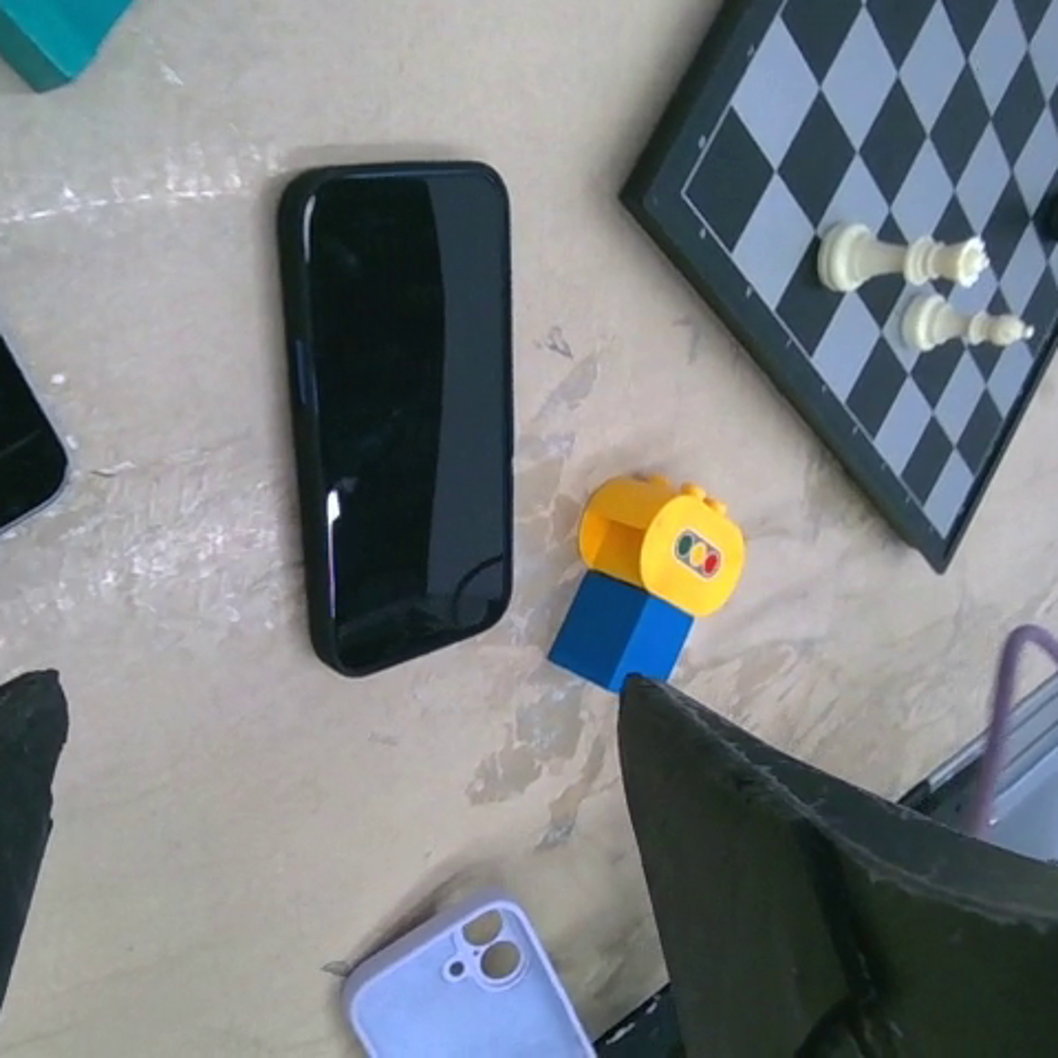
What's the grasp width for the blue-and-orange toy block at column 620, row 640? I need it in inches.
1.7 inches
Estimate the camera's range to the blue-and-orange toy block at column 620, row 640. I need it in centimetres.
34.4 centimetres
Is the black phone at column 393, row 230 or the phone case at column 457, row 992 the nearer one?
the black phone
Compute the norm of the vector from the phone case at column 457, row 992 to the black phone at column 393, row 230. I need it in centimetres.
29.7 centimetres
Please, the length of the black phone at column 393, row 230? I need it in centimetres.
14.9 centimetres
